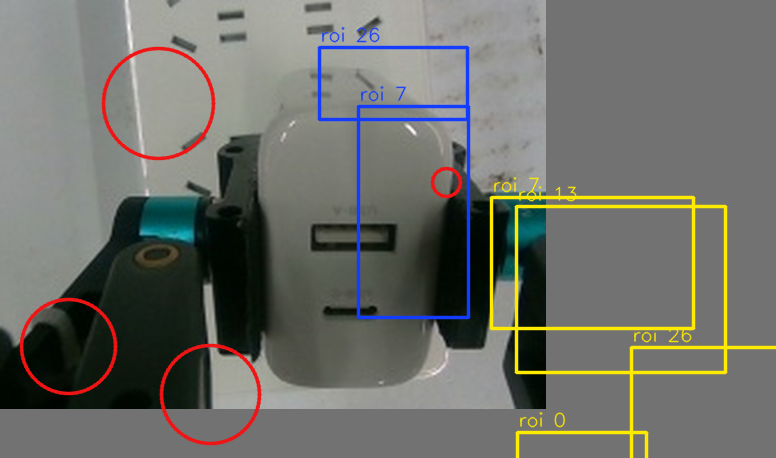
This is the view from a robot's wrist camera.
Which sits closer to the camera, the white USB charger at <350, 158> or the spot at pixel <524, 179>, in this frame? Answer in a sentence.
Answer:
From the camera's viewpoint, the closer of the white USB charger at <350, 158> and the spot at pixel <524, 179> is the white USB charger at <350, 158>.
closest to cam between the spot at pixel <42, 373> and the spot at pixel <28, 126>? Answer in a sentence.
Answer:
Of the two, the spot at pixel <42, 373> and the spot at pixel <28, 126>, the one nearest the camera is the spot at pixel <42, 373>.
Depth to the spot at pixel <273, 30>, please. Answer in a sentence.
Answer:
Along the camera's viewing axis, the spot at pixel <273, 30> is 14.3 cm out.
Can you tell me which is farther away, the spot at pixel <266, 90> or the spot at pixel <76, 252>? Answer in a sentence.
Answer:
Of the pair the spot at pixel <266, 90> and the spot at pixel <76, 252>, the one farther out is the spot at pixel <76, 252>.
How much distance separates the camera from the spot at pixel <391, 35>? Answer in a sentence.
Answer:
From the lens, the spot at pixel <391, 35> is about 14.1 cm away.
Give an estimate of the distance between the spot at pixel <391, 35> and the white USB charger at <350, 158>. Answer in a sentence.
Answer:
The 3D distance between the spot at pixel <391, 35> and the white USB charger at <350, 158> comes to 7.4 cm.
